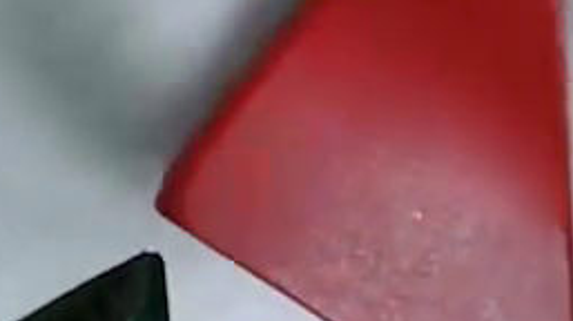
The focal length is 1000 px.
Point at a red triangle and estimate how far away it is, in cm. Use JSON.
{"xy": [433, 143], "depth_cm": 11.8}
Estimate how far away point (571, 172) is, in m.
0.120
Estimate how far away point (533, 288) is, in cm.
12.5
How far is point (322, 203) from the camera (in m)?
0.121
